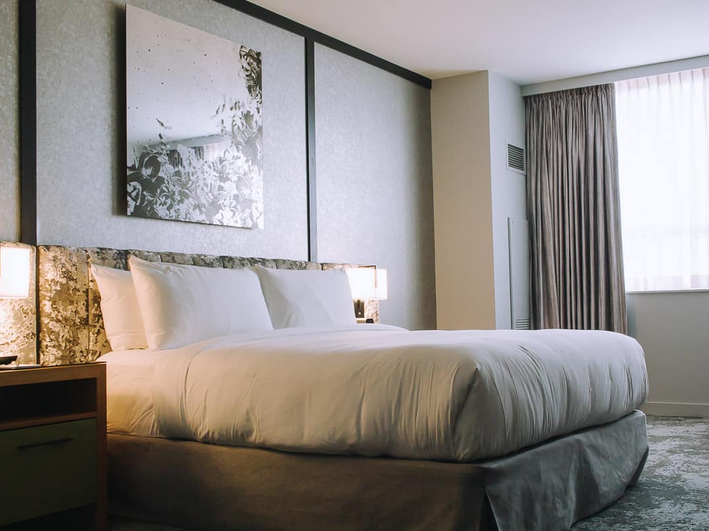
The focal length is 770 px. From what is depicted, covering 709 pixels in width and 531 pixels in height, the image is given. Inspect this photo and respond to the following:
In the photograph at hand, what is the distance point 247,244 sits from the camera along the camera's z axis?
4595mm

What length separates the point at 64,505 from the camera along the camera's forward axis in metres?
2.71

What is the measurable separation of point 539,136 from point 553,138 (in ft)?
0.45

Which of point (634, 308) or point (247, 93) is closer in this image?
point (247, 93)

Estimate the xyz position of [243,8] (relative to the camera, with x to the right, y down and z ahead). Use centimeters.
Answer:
(-67, -156, 466)

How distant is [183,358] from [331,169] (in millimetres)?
2664

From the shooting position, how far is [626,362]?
334cm

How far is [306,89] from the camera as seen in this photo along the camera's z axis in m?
5.16

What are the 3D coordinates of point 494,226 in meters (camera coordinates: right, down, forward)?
(1.12, -0.32, 6.16)

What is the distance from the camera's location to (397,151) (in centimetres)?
608

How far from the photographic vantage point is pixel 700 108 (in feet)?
19.8

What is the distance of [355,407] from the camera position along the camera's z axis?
7.84ft

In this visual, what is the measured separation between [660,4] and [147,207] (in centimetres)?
345

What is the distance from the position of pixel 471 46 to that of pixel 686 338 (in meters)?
2.81

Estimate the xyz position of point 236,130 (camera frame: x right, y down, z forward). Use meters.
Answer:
(-0.69, -0.79, 4.51)

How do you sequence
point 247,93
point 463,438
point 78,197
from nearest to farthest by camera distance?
point 463,438
point 78,197
point 247,93

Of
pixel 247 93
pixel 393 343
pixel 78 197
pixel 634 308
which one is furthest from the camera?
pixel 634 308

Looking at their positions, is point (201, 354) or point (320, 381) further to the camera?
point (201, 354)

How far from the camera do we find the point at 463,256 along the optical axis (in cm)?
632

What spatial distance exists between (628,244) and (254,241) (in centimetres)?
332

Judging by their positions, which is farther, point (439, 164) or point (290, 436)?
point (439, 164)

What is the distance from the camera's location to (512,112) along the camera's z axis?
660 centimetres

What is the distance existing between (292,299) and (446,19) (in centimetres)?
232
